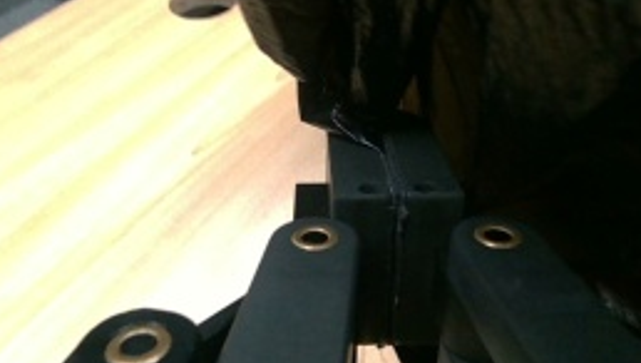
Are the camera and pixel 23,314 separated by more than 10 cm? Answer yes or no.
Yes
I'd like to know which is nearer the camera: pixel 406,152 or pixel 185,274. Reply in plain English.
That would be pixel 406,152.
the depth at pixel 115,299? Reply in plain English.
Depth: 23.6 cm.
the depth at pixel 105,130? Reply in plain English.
Its depth is about 30.8 cm.
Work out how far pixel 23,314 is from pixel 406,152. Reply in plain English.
Roughly 20.4 cm in a straight line.
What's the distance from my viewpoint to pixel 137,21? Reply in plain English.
I'd estimate 38.3 cm.
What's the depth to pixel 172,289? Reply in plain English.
Somewhere near 23.8 cm.
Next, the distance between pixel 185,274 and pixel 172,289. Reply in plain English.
About 0.9 cm.
